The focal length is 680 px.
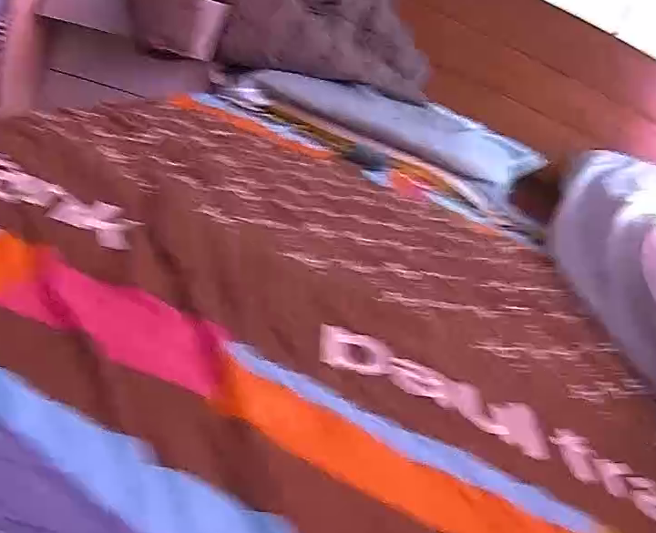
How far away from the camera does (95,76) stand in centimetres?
142.0

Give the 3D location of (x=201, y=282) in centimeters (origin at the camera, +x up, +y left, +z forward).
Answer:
(-1.1, 9.0, 48.6)

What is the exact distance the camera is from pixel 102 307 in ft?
1.29

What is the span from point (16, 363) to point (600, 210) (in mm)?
1054

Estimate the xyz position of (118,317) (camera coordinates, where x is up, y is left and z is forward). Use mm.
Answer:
(-28, 123, 390)

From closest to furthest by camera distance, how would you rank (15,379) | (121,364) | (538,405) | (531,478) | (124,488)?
1. (124,488)
2. (15,379)
3. (121,364)
4. (531,478)
5. (538,405)

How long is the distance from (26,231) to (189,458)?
24.5 cm

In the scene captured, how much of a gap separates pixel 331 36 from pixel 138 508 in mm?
1324

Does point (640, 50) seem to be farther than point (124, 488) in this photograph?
Yes

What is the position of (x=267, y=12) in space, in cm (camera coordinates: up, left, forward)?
(52.3, 11.5, 132.2)

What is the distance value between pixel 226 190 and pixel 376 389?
14.53 inches

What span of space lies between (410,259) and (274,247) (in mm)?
213

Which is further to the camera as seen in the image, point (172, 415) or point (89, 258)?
point (89, 258)

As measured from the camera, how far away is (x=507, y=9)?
1661 mm

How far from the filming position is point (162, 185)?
656 mm

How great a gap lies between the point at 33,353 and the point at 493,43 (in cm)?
159.3

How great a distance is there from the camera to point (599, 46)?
1640mm

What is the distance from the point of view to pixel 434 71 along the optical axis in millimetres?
1688

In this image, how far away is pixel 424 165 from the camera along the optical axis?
1410 millimetres

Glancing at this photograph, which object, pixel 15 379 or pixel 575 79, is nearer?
pixel 15 379

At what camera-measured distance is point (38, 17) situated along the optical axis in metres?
1.36

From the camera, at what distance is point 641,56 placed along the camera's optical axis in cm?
162.7

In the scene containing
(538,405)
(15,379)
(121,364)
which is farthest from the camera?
(538,405)
